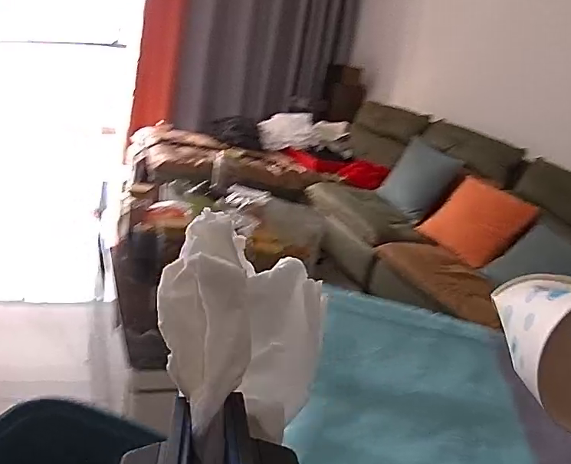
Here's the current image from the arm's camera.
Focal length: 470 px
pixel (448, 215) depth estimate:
2.12m.
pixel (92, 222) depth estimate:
2.50m.
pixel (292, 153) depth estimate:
3.00m.
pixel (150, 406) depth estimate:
0.85m.
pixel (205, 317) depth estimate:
0.11m.
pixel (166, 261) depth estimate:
1.16m.
